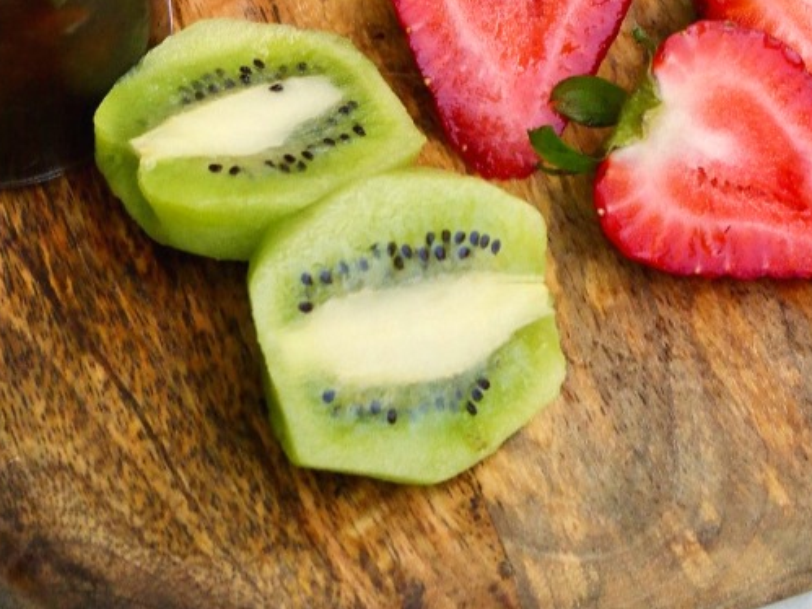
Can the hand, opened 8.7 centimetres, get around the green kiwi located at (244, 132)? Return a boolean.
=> true
